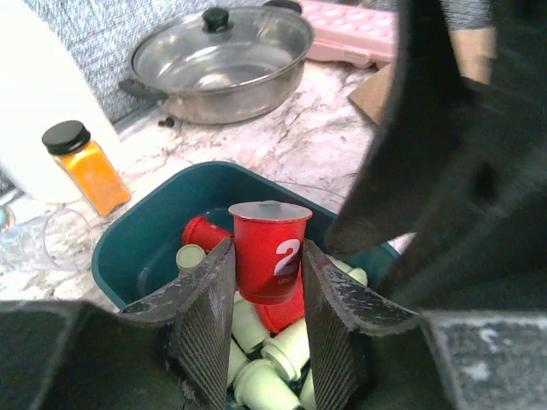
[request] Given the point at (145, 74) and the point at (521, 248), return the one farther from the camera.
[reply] the point at (145, 74)
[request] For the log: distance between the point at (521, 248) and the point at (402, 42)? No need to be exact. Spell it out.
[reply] eight centimetres
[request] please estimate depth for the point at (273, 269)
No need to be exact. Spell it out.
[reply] thirteen centimetres
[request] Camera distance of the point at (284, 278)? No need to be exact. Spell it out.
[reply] fourteen centimetres
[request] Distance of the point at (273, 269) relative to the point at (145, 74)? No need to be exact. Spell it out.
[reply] forty-six centimetres
